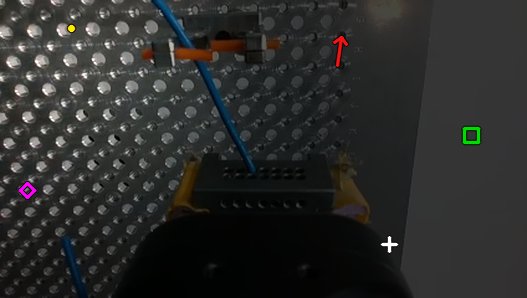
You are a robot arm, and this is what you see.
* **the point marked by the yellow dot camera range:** 10 inches
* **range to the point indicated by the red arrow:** 10 inches
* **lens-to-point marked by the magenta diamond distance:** 12 inches
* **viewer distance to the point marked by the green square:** 12 inches
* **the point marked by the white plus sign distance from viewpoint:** 13 inches
